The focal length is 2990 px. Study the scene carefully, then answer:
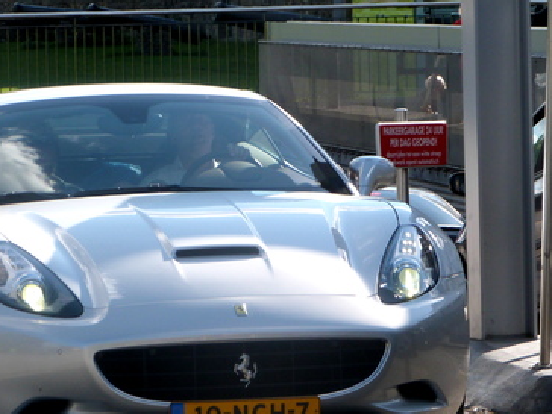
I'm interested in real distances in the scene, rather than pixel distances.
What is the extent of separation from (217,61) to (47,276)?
23.3m

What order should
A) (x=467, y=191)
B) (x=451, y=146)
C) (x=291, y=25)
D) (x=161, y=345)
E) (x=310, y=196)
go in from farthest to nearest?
(x=291, y=25)
(x=451, y=146)
(x=467, y=191)
(x=310, y=196)
(x=161, y=345)

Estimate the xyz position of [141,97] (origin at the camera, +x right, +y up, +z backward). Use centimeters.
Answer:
(-55, 44, -1220)

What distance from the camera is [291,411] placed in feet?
32.7

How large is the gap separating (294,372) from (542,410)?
237 centimetres

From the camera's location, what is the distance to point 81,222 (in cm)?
1059

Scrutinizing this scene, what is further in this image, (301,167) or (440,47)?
(440,47)

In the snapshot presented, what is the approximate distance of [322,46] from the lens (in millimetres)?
31457

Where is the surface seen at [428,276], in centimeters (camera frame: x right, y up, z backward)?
(54, -25, -1054)

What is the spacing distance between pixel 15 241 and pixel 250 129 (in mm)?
2016

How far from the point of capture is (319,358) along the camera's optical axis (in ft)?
32.9

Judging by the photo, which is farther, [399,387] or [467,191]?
[467,191]

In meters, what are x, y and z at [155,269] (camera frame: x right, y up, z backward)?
(-0.41, -0.21, -10.08)

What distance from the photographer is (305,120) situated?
107 ft

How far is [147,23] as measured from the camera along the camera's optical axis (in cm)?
3227

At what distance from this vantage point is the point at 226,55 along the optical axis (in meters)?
33.2

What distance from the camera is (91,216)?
10700mm

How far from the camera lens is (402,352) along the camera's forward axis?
10.1 m

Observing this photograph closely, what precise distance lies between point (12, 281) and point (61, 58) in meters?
22.4

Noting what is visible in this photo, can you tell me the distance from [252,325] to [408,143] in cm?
679

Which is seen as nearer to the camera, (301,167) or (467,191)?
(301,167)

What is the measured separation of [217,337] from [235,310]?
6.9 inches

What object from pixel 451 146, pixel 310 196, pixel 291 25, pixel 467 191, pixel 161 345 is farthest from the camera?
pixel 291 25
